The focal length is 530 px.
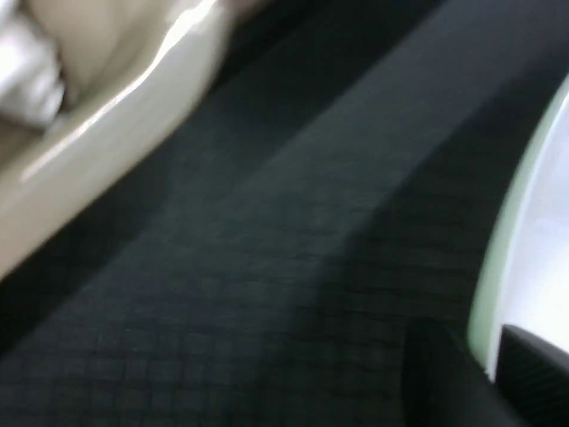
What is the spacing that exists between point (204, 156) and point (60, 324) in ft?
0.27

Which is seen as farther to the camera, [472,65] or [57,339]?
[472,65]

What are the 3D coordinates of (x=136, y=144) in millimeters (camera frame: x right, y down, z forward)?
(-31, -15, 112)

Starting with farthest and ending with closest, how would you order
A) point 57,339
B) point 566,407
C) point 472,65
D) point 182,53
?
point 472,65, point 57,339, point 182,53, point 566,407

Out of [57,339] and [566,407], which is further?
[57,339]

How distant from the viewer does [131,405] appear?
0.20 meters

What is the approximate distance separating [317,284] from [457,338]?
11.5 cm

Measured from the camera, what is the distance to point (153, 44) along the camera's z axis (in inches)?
4.31

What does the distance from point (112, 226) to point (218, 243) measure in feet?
0.13

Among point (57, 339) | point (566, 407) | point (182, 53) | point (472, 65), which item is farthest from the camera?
point (472, 65)

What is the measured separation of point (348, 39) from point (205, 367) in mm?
144

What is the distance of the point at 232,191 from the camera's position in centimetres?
20.9

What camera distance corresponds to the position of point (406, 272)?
0.753ft

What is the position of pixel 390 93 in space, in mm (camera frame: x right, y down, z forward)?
(45, -50, 228)

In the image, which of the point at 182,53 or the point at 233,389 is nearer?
the point at 182,53

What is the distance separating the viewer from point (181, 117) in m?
0.12

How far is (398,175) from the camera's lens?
230 mm

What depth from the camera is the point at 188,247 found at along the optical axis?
8.06 inches

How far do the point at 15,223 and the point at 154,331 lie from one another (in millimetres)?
106

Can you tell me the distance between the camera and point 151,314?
0.20 meters

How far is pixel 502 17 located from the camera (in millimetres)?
243

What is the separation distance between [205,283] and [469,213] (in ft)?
0.39

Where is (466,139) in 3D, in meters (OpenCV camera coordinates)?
(0.079, -0.032, 0.238)
